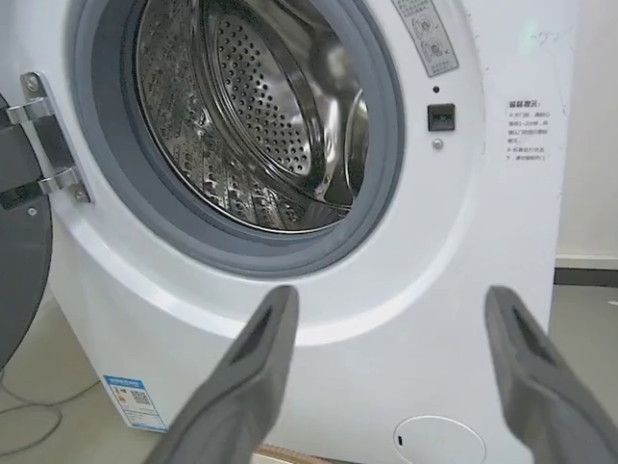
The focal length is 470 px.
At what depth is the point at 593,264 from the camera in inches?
33.70

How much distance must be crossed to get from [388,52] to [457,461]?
0.467 m

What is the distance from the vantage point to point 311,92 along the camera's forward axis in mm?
811

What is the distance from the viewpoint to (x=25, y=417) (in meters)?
0.893

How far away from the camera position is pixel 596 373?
0.693 m

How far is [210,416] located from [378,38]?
36.1 centimetres

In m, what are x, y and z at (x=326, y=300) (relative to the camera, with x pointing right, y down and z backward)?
(0.020, 0.075, -0.515)

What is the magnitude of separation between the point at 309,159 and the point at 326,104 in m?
0.102

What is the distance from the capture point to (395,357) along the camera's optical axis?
1.628 feet

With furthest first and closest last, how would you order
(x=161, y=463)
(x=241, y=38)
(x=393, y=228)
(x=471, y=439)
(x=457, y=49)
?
(x=241, y=38), (x=471, y=439), (x=393, y=228), (x=457, y=49), (x=161, y=463)

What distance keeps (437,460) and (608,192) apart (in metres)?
0.581

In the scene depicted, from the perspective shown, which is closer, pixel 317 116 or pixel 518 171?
pixel 518 171

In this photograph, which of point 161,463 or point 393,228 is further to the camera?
point 393,228

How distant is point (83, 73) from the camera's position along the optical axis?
504 millimetres

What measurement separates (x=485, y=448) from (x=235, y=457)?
535 millimetres

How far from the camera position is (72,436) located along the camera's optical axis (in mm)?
823

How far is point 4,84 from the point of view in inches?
21.01

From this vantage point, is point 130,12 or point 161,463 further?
point 130,12

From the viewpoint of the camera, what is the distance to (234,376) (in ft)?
0.276

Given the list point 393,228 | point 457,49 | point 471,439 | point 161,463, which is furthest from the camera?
point 471,439

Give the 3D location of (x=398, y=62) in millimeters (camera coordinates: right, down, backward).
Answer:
(72, -134, -379)

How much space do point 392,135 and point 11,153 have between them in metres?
0.377

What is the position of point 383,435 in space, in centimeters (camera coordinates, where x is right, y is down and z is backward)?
(9.2, 25.2, -56.3)
